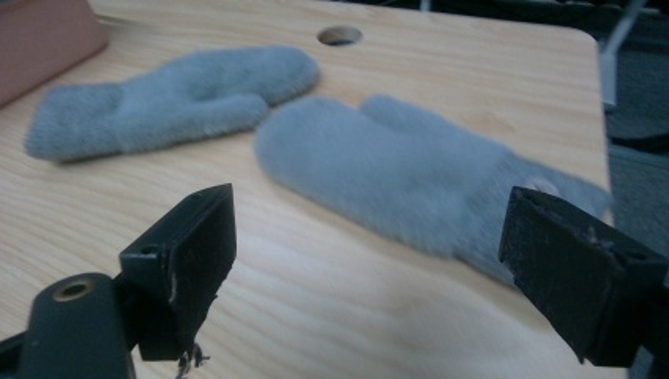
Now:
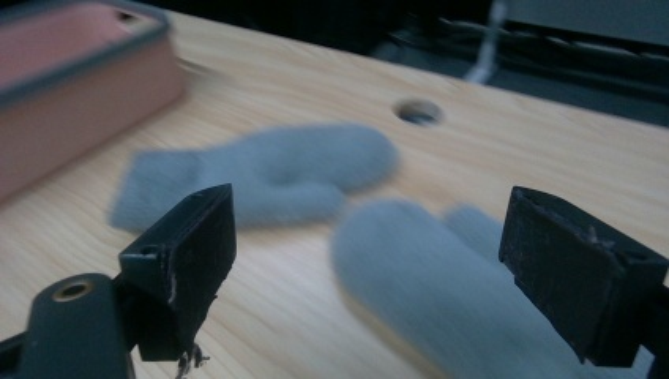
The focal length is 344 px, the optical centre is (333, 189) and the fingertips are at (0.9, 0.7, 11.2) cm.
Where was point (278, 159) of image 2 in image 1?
[200, 77]
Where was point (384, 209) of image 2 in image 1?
[304, 106]
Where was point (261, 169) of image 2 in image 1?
[182, 88]
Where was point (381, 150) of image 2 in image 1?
[301, 64]
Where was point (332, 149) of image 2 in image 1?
[252, 66]
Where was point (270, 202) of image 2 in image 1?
[194, 116]
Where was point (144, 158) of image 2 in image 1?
[60, 90]
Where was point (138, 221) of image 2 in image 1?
[60, 147]
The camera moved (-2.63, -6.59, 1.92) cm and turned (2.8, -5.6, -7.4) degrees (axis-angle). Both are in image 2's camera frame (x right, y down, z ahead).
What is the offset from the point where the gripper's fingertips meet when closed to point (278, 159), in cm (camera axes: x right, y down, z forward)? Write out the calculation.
In image 1: (200, 77)
Lens distortion: small
With the camera's turn undone = (200, 77) rotated by (-2.8, 5.6, 7.4) degrees = (253, 85)
Disparity in y = 85 - 159 = -74 px
Pixels from centre = 85 - 189 = -104 px
Depth = (focal length × move down - pixels from centre × move ahead) / disparity = (344 × (-6.59) - (-104) × 1.92) / (-74) = (-2266.96 - (-199.68)) / (-74) = -2067.28 / (-74) = 27.9 cm
Right of the camera = (x - centre x) × depth / focal length = (278 - 333) × 27.9 / 344 = -4.5 cm
Down from the camera = (y - centre y) × depth / focal length = (159 - 189) × 27.9 / 344 = -2.4 cm
From the fingertips = (right, down, depth) - fingertips = (-4.5, -2.4, 27.9) - (0.9, 0.7, 11.2) = (-5.4, -3.1, 16.7) cm
Would closing now pinch that exact spot? no
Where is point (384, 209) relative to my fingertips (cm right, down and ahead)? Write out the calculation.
In image 1: (304, 106)
Lens distortion: small
With the camera's turn undone = (304, 106) rotated by (-2.8, 5.6, 7.4) degrees = (347, 123)
Disparity in y = 123 - 209 = -86 px
Pixels from centre = 123 - 189 = -66 px
Depth = (focal length × move down - pixels from centre × move ahead) / disparity = (344 × (-6.59) - (-66) × 1.92) / (-86) = (-2266.96 - (-126.72)) / (-86) = -2140.24 / (-86) = 24.9 cm
Right of the camera = (x - centre x) × depth / focal length = (384 - 333) × 24.9 / 344 = 3.7 cm
Down from the camera = (y - centre y) × depth / focal length = (209 - 189) × 24.9 / 344 = 1.4 cm
From the fingertips = (right, down, depth) - fingertips = (3.7, 1.4, 24.9) - (0.9, 0.7, 11.2) = (2.8, 0.7, 13.7) cm
Would closing now pinch that exact spot? no
